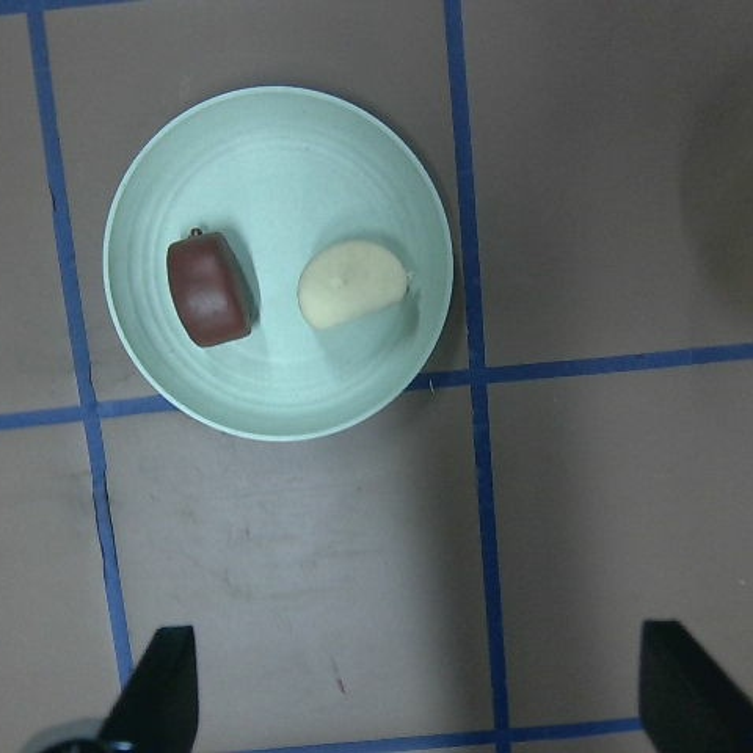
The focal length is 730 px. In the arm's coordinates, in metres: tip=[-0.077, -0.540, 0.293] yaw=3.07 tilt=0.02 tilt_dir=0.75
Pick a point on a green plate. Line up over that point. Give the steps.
Green plate: pixel (284, 168)
Where the gripper would land: (385, 413)
Offset right in the image ≈ -0.059 m
Offset up in the image ≈ 0.148 m
Image right, in the arm's axes = (cos(yaw), sin(yaw)) = (cos(3.07), sin(3.07)) = (-0.997, 0.072)
Image up, in the arm's axes = (-sin(yaw), cos(yaw)) = (-0.072, -0.997)
Move = offset right · image right + offset up · image up = -0.059 · (-0.997, 0.072) + 0.148 · (-0.072, -0.997) = (0.048, -0.152) m
Target = tip + move = (-0.077, -0.540) + (0.048, -0.152) = (-0.029, -0.692) m
Length of the move = √(0.048² + (-0.152)²) = 0.159 m
Lined up before the move (within 0.02 m)? 0.159 ≥ 0.02, so no
